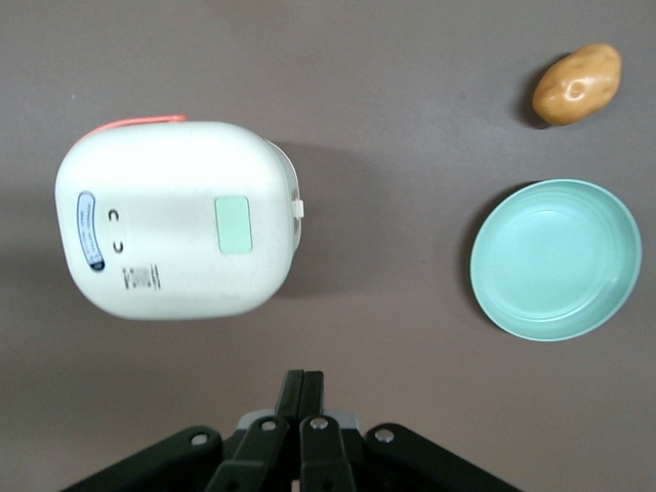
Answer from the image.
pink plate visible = No
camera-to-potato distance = 39.9 cm
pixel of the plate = (x=556, y=259)
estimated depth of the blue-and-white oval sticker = 30.7 cm
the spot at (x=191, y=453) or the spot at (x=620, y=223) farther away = The spot at (x=620, y=223)
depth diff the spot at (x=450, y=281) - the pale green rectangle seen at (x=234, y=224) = 19.1 cm
